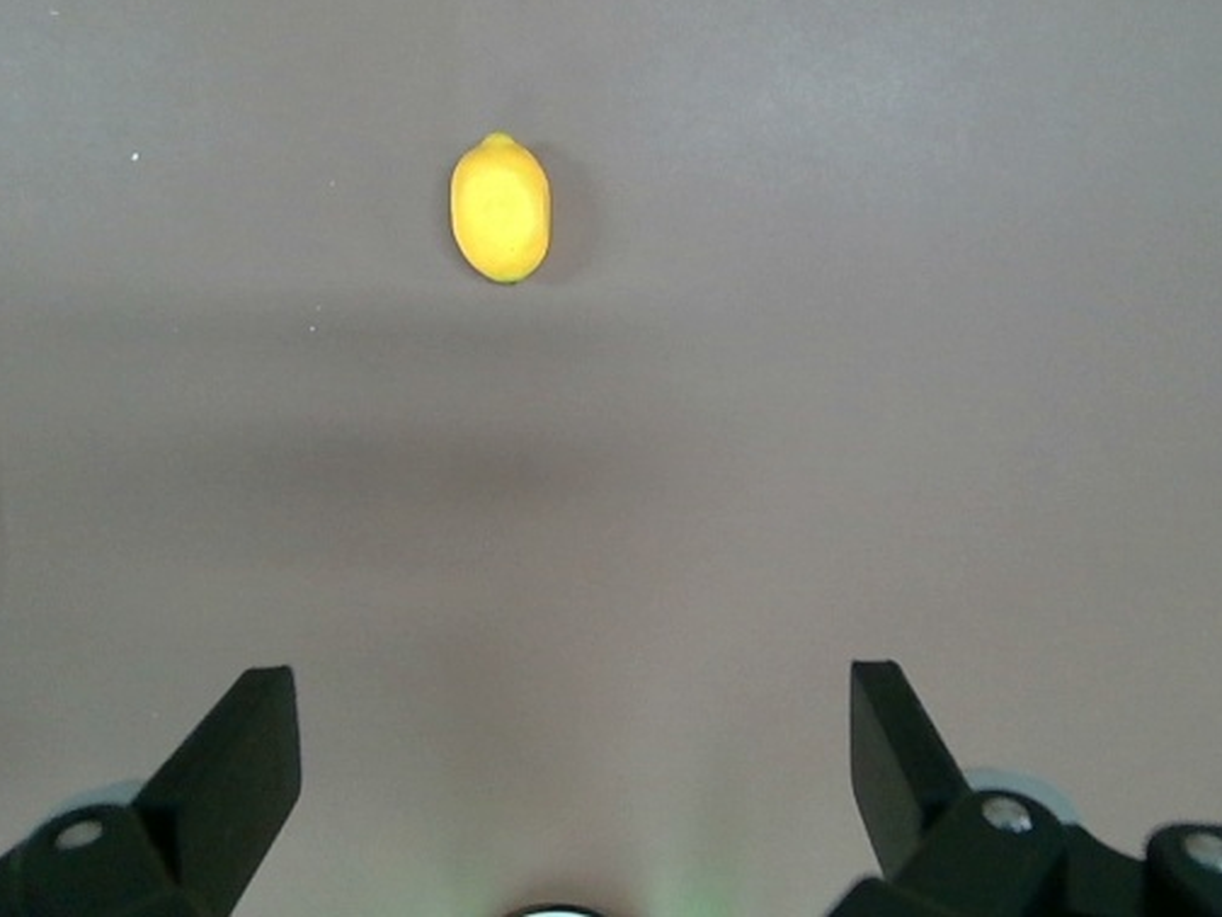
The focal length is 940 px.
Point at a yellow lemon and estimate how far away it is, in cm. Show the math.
Position in the image: (498, 178)
Endpoints: (500, 134), (500, 280)
Size in the image = 280 - 134 = 146 px
True size ~ 8.8 cm
Distance from the camera = focal length * true size / size in the image = 940 * 8.8 / 146 = 56.7 cm
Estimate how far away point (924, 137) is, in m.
0.600
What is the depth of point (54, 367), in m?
0.638
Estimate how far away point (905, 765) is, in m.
0.118
